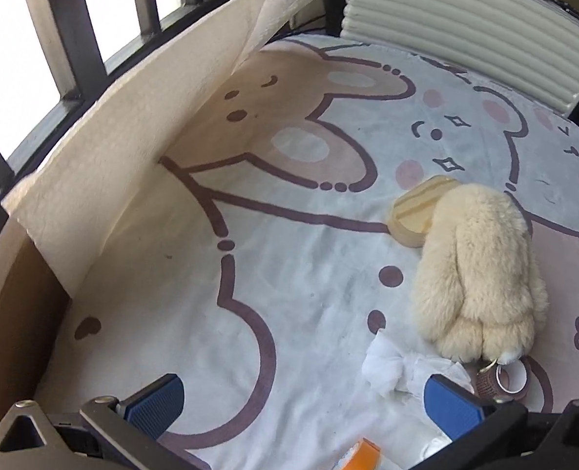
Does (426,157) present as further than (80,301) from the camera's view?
Yes

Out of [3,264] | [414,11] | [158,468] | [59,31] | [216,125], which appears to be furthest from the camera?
[414,11]

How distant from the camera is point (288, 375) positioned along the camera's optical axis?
254mm

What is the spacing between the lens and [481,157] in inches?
15.69

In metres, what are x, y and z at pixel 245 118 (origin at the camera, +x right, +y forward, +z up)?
(-0.052, 0.423, 0.141)

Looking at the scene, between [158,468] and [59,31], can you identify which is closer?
[158,468]

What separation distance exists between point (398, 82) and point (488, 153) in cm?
16.8

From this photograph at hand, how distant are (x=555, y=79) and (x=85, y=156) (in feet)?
2.151

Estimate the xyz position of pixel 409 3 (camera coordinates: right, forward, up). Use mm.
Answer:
(178, 466, 371)

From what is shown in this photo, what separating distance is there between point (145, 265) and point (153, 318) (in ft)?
0.176

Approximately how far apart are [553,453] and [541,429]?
0.073 ft

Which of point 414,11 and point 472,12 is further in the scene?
point 414,11

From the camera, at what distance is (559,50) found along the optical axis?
1.335ft

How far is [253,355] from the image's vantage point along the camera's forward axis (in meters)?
0.263

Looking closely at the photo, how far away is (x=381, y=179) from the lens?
36.4cm

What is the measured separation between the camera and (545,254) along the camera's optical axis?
32.3 centimetres

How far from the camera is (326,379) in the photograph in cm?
25.3

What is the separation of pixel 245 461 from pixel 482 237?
236 mm

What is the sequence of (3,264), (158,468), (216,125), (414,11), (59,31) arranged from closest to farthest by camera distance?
(158,468), (3,264), (59,31), (216,125), (414,11)

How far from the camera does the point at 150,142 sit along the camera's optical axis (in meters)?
0.314

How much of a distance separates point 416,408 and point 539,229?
0.840 ft

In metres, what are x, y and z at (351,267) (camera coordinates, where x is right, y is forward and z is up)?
(0.052, 0.306, -0.027)

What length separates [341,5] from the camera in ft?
1.772
